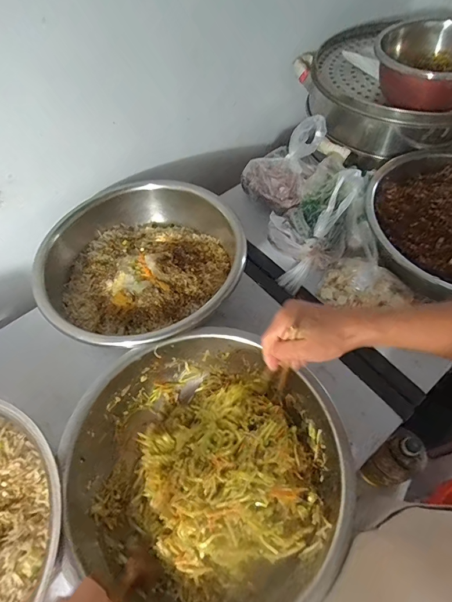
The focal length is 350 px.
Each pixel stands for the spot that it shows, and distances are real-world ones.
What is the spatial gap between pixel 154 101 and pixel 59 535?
1322 mm

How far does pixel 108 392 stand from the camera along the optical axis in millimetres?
549

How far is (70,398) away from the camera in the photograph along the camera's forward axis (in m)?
0.696

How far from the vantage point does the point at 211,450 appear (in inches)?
19.62

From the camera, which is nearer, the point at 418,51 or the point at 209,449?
the point at 209,449

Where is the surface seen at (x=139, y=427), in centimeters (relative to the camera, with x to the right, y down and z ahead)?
(-14.7, 21.5, 59.7)

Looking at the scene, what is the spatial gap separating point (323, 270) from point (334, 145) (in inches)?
13.76

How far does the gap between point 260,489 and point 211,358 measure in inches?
8.81

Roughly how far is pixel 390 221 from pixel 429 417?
1.020 m

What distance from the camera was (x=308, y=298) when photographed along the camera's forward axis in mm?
758

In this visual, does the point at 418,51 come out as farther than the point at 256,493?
Yes

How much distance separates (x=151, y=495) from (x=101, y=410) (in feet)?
0.481

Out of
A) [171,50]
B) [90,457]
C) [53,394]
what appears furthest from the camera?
[171,50]

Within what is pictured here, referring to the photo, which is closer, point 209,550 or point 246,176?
point 209,550

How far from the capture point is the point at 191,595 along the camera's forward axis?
1.482ft

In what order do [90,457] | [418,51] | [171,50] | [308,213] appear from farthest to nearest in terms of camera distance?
[171,50] > [418,51] > [308,213] > [90,457]

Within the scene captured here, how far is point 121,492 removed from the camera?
0.546 m

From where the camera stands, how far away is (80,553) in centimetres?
43.5

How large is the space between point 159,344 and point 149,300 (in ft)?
0.341

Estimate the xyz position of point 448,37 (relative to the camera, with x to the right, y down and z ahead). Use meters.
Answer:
(0.557, -0.661, 0.880)

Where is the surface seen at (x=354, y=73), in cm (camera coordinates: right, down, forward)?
(33.4, -59.0, 91.1)

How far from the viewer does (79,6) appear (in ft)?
3.773

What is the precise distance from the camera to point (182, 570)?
438 millimetres
